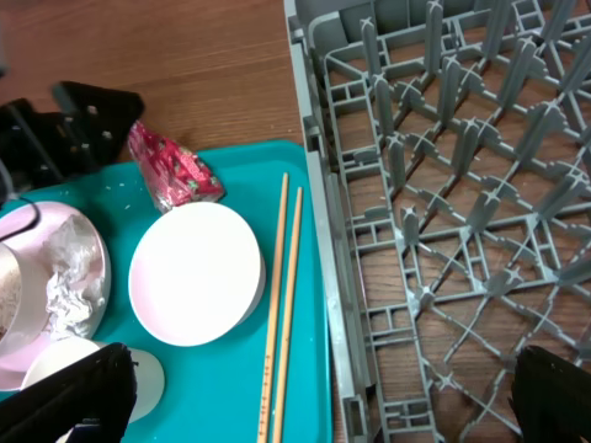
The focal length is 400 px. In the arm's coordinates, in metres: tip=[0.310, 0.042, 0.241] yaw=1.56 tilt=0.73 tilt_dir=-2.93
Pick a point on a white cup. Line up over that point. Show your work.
White cup: at (68, 351)
Spot straight below the gripper: (383, 344)
Gap right in the image ≈ -0.229 m
Gap up in the image ≈ -0.005 m
Image right, in the arm's axes = (cos(yaw), sin(yaw)) = (cos(1.56), sin(1.56)) = (0.011, 1.000)
Image up, in the arm's axes = (-sin(yaw), cos(yaw)) = (-1.000, 0.011)
Move = gap right · image right + gap up · image up = -0.229 · (0.011, 1.000) + (-0.005) · (-1.000, 0.011) = (0.002, -0.229) m
New position = tip + move = (0.310, 0.042) + (0.002, -0.229) = (0.312, -0.187) m
Distance to move = √(0.002² + (-0.229)²) = 0.229 m
Already lined up (within 0.02 m)? 0.229 ≥ 0.02, so no
